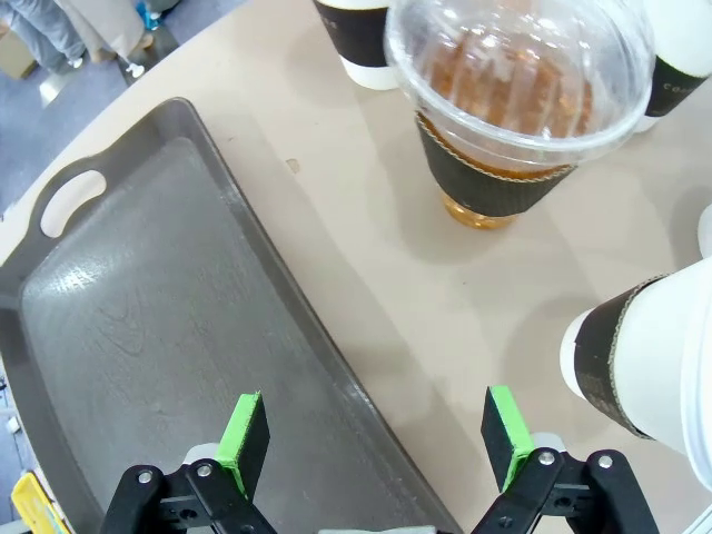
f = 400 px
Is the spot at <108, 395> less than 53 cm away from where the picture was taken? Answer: yep
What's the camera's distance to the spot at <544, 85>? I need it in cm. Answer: About 9.7 cm.
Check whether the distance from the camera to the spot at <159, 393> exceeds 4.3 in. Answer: yep
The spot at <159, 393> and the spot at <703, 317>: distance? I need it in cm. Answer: I'd say 30.9 cm.
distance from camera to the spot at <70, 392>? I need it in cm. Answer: Maybe 27.7 cm.
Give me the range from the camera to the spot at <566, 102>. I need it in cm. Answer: It's about 9.8 cm away.
